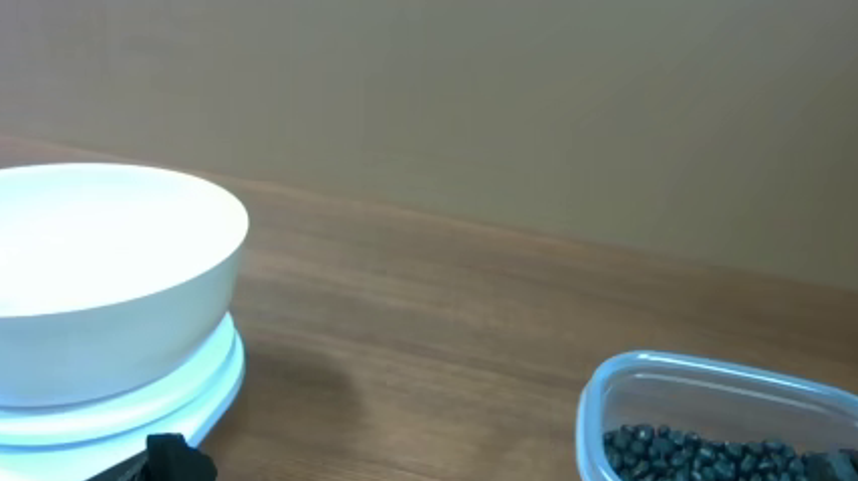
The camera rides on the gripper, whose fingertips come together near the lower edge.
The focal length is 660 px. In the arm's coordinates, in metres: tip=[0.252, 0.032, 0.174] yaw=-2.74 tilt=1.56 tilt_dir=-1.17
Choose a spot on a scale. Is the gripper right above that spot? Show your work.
Scale: at (25, 451)
Where the gripper would land: below the image
Error right in the image ~ -0.195 m
Error up in the image ~ 0.148 m
Image right, in the arm's axes = (cos(yaw), sin(yaw)) = (cos(-2.74), sin(-2.74)) = (-0.920, -0.391)
Image up, in the arm's axes = (-sin(yaw), cos(yaw)) = (0.391, -0.920)
Move = error right * image right + error up * image up = -0.195 * (-0.920, -0.391) + 0.148 * (0.391, -0.920) = (0.237, -0.060) m
New position = tip + move = (0.252, 0.032) + (0.237, -0.060) = (0.489, -0.028) m
Length of the move = sqrt(0.237**2 + (-0.060)**2) = 0.244 m
Lined up (within 0.02 m)? 0.244 >= 0.02, so no
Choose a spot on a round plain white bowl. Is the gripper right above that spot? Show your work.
Round plain white bowl: at (57, 268)
Where the gripper would land: below the image
Error right in the image ~ -0.248 m
Error up in the image ~ 0.263 m
Image right, in the arm's axes = (cos(yaw), sin(yaw)) = (cos(-2.74), sin(-2.74)) = (-0.920, -0.391)
Image up, in the arm's axes = (-sin(yaw), cos(yaw)) = (0.391, -0.920)
Move = error right * image right + error up * image up = -0.248 * (-0.920, -0.391) + 0.263 * (0.391, -0.920) = (0.331, -0.145) m
New position = tip + move = (0.252, 0.032) + (0.331, -0.145) = (0.583, -0.113) m
Length of the move = sqrt(0.331**2 + (-0.145)**2) = 0.361 m
Lined up (within 0.02 m)? 0.361 >= 0.02, so no
